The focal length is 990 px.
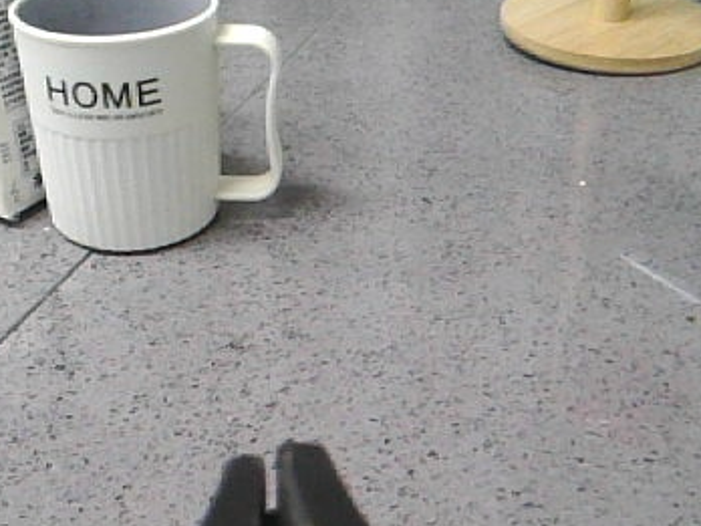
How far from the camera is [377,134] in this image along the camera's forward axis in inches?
20.45

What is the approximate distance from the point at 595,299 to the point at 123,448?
7.50 inches

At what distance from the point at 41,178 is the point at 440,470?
231 millimetres

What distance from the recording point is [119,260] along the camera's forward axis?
1.353ft

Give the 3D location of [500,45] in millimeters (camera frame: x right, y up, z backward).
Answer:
(93, 135, -628)

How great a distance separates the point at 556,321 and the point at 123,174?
7.00 inches

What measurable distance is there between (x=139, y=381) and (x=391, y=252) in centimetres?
12.7

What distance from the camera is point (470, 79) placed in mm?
583

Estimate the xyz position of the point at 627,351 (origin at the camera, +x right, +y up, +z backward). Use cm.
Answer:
(9.9, -3.2, -36.9)

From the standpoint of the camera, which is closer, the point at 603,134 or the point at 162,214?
the point at 162,214

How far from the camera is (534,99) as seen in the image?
559mm

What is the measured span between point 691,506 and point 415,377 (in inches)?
3.75

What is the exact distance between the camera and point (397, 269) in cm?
41.1

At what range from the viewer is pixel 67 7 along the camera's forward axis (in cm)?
40.5

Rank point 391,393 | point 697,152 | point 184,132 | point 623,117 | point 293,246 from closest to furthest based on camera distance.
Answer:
point 391,393 < point 184,132 < point 293,246 < point 697,152 < point 623,117

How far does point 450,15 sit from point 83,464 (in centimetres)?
45.7

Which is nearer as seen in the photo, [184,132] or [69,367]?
[69,367]

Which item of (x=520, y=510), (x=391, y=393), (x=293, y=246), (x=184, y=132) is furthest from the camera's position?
(x=293, y=246)

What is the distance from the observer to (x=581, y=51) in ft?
1.920

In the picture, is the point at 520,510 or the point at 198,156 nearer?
the point at 520,510

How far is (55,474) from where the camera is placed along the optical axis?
307mm

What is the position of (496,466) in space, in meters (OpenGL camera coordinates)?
(0.045, -0.064, -0.318)

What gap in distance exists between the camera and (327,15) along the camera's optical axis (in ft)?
2.229
